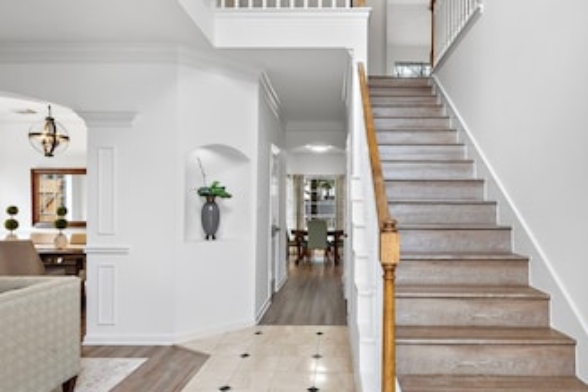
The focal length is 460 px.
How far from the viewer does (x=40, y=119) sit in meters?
7.87

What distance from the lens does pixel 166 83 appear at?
431 centimetres

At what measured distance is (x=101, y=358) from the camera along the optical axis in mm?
3891

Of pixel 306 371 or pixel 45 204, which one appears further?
pixel 45 204

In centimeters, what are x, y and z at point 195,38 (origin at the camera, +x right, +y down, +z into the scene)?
(-82, -134, 407)

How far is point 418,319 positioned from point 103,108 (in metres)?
3.36

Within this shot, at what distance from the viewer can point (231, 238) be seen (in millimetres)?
4800

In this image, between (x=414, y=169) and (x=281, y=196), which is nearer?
(x=414, y=169)

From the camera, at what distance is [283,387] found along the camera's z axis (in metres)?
3.17

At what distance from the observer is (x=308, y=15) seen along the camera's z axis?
4.16 metres

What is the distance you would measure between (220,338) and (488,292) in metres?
2.65

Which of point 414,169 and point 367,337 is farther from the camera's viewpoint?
point 414,169

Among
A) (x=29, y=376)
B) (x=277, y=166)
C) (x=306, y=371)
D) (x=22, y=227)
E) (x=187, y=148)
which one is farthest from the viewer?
(x=22, y=227)

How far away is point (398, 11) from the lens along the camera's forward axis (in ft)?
28.8

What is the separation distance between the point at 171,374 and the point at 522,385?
97.6 inches

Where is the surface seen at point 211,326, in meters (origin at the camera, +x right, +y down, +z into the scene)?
(-0.78, 1.27, 4.49)

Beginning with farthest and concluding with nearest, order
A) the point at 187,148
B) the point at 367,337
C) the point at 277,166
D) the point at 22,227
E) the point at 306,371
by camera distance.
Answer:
the point at 22,227, the point at 277,166, the point at 187,148, the point at 306,371, the point at 367,337

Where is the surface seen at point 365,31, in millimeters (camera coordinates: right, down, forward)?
(670, -1476, 4157)

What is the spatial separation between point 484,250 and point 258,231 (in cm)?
250

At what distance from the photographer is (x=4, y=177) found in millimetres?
8148

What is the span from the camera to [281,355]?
12.6 ft

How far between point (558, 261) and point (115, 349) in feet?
11.8

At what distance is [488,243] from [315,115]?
4382mm
